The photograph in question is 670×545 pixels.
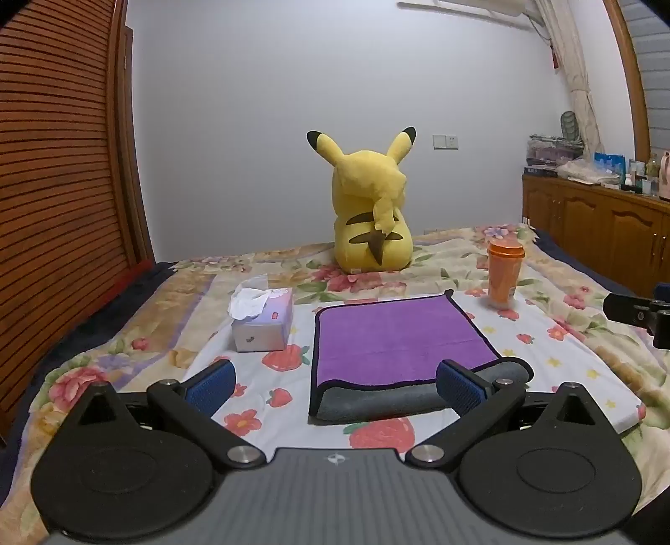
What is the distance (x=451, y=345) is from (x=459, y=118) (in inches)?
69.89

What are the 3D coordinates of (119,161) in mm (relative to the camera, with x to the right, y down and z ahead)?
(-719, -422, 767)

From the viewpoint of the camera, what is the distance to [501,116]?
1653 mm

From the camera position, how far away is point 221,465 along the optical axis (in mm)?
57

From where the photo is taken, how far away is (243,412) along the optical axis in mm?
387

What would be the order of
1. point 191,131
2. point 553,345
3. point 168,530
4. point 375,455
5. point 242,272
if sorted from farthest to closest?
point 191,131 → point 242,272 → point 553,345 → point 375,455 → point 168,530

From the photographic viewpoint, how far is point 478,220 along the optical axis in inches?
76.61

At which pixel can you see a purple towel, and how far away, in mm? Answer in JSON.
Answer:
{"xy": [398, 339], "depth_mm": 534}

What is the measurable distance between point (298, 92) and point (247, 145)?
44.8cm

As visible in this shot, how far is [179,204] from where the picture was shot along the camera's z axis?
5.824ft

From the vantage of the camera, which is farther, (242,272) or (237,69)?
(237,69)

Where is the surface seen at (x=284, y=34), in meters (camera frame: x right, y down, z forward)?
(-0.330, -1.568, 1.413)

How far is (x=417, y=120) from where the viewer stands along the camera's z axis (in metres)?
1.681

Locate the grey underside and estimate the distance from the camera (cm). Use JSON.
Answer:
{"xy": [376, 402], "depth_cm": 37.5}

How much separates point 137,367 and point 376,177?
73.2 cm

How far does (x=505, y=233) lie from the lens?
3.745 feet

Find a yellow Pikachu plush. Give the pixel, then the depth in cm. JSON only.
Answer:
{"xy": [371, 214], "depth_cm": 87.5}

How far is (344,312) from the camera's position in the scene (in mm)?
648

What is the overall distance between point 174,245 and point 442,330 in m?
1.896

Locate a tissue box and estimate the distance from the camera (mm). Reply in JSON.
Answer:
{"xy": [264, 320], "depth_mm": 518}

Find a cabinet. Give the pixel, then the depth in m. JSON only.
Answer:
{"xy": [594, 227], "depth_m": 1.209}

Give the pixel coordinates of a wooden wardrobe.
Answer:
(63, 168)

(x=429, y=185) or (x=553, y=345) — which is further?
(x=429, y=185)
